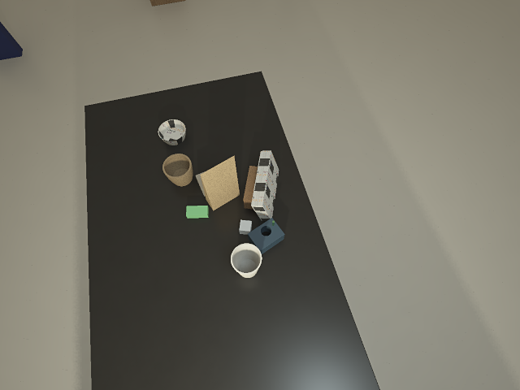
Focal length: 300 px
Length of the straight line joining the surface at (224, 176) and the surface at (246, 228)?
0.16 m.
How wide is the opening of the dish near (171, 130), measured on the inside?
0.08 m.
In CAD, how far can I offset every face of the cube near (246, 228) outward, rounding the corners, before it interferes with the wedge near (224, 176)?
0.08 m.
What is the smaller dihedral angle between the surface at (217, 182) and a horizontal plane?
90 degrees.
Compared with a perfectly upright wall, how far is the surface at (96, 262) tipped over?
90 degrees.
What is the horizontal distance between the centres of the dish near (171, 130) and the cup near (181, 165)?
0.16 m.
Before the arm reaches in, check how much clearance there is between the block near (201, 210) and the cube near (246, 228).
0.10 m.
